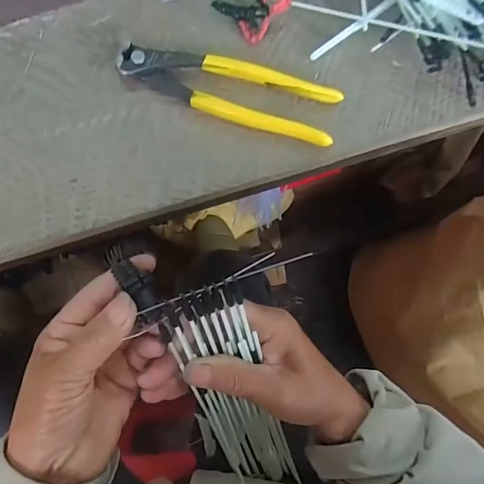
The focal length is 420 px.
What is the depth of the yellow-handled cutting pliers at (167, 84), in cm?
31.5
